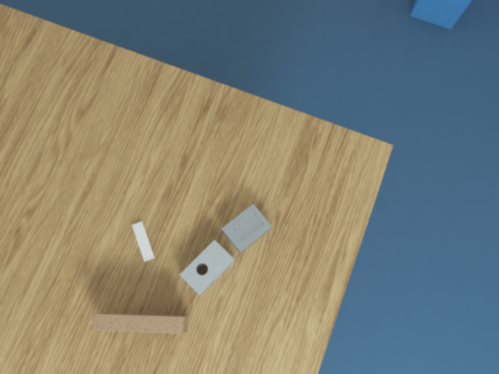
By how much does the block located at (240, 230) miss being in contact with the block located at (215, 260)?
around 1.6 centimetres
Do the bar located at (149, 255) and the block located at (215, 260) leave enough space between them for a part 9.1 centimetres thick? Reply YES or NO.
NO
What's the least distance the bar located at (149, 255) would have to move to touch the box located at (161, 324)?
around 9.4 centimetres
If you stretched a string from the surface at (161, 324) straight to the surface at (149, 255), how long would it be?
around 14.3 centimetres
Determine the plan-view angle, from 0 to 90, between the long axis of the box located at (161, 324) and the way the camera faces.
around 89 deg
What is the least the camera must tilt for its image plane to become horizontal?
around 14 deg
